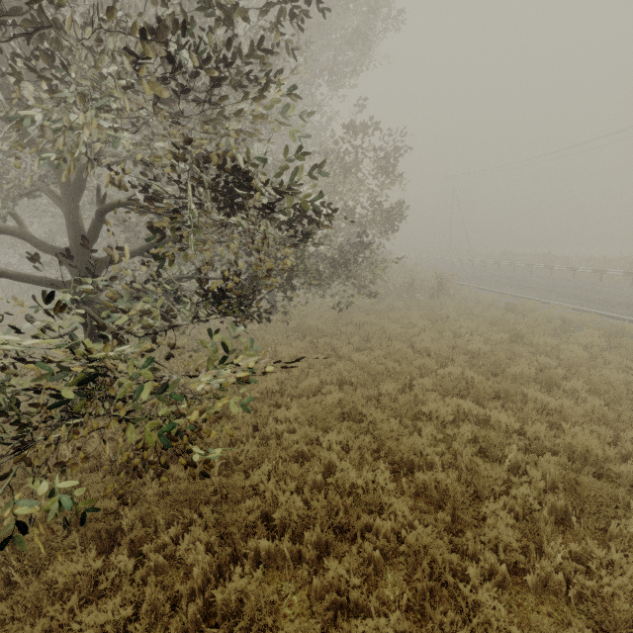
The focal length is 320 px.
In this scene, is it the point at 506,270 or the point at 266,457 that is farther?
the point at 506,270

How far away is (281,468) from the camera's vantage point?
521cm

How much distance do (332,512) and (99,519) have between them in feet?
10.9

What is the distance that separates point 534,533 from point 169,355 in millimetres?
6082

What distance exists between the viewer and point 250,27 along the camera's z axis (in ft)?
25.9

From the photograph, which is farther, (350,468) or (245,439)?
(245,439)

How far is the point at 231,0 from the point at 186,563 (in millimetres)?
6570

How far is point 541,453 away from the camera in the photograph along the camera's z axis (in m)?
5.89

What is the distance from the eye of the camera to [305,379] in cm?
920

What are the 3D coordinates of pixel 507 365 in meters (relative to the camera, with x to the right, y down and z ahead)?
(5.40, 1.38, 8.93)

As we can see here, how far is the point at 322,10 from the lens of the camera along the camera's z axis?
4121 mm

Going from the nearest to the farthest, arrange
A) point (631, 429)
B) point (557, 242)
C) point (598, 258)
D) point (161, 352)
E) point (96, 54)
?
point (96, 54) → point (631, 429) → point (161, 352) → point (598, 258) → point (557, 242)

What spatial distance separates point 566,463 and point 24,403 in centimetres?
1283

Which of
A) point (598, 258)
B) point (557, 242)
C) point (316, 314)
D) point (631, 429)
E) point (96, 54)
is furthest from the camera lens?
point (557, 242)

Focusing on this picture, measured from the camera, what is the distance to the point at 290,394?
8.70m

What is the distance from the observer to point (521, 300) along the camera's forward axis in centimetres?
1792

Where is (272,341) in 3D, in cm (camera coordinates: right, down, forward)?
(-166, 95, 1195)

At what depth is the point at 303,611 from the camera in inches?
146

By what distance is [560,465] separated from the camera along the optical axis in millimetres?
5414

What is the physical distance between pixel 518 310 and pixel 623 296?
6.54 m

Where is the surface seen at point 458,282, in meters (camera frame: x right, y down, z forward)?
(11.08, -2.66, 24.72)

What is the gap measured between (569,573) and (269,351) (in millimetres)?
9005

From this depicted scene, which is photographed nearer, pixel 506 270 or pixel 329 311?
pixel 329 311
